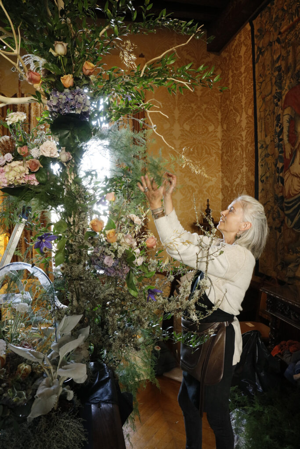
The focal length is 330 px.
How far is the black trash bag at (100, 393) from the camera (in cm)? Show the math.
Edge pixels: (75, 386), (127, 419)
Physical span ~ 18.4 cm
Span in the image = sqrt((127 - 75)**2 + (419 - 386)**2) = 62 px
Distance = focal length * physical span / span in the image = 330 * 18.4 / 62 = 97.9 cm
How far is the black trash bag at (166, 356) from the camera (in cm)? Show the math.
Edge pixels: (160, 341), (161, 376)
Physical span ~ 31.3 cm
Span in the image = sqrt((161 - 160)**2 + (376 - 341)**2) = 35 px
Distance = focal length * physical span / span in the image = 330 * 31.3 / 35 = 295.1 cm
